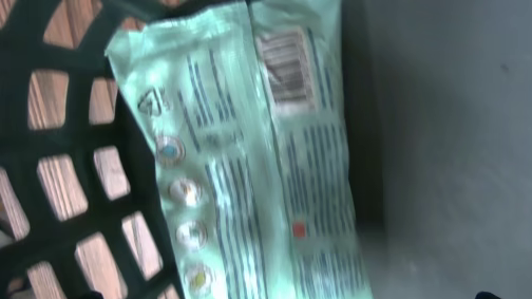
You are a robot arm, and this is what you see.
Check the length of the black barcode. Answer in mm. Number only. -> 26
Width across the black barcode, please. Answer in mm. Number only. -> 15
